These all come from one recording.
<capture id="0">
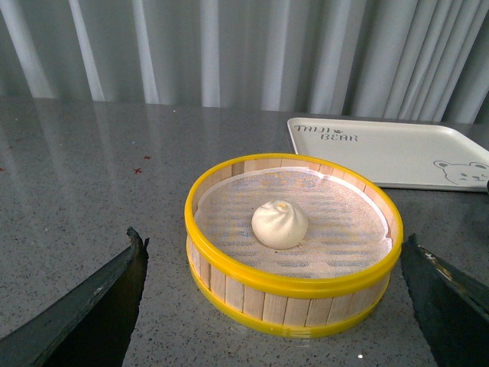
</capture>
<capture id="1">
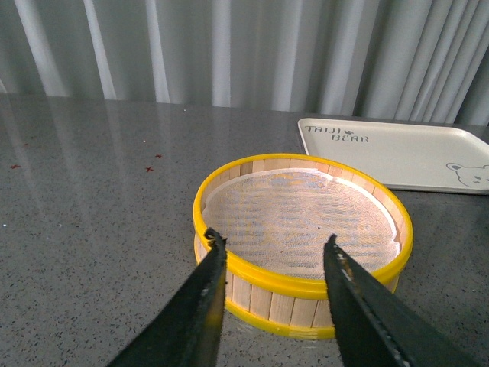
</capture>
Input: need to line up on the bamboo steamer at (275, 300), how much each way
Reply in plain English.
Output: You point straight at the bamboo steamer at (275, 300) after moving 1.6 cm right and 12.4 cm down.
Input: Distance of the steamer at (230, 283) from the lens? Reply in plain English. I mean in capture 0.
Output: From the lens, the steamer at (230, 283) is about 24.4 cm away.
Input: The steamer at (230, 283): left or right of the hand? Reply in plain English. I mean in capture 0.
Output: To center on the steamer at (230, 283), the arm must translate left.
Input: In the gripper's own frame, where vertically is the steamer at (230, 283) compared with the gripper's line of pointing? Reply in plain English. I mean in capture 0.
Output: The vertical component of the steamer at (230, 283)'s offset from the gripper axis, in the wrist image, is 11.9 cm down.
